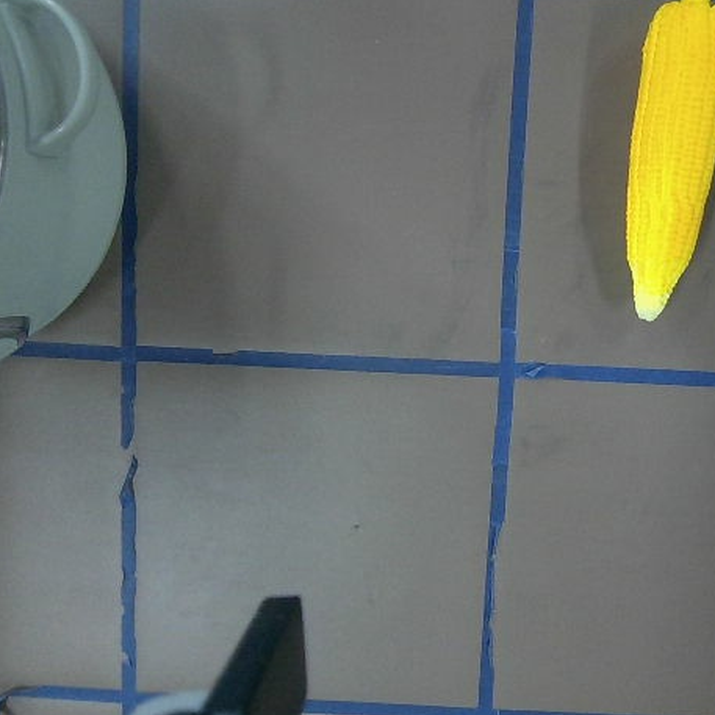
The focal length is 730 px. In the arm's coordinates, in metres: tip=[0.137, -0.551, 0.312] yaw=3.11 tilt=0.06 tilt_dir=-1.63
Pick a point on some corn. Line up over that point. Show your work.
Corn: at (679, 141)
Going straight down, the gripper lands at: (488, 416)
Error right in the picture ≈ 0.108 m
Error up in the picture ≈ 0.159 m
Picture right, in the arm's axes = (cos(yaw), sin(yaw)) = (cos(3.11), sin(3.11)) = (-1.000, 0.032)
Picture up, in the arm's axes = (-sin(yaw), cos(yaw)) = (-0.032, -1.000)
Move = error right × picture right + error up × picture up = 0.108 × (-1.000, 0.032) + 0.159 × (-0.032, -1.000) = (-0.113, -0.156) m
Target = tip + move = (0.137, -0.551) + (-0.113, -0.156) = (0.024, -0.707) m
Length of the move = √((-0.113)² + (-0.156)²) = 0.193 m
Lined up before the move (within 0.02 m)? 0.193 ≥ 0.02, so no
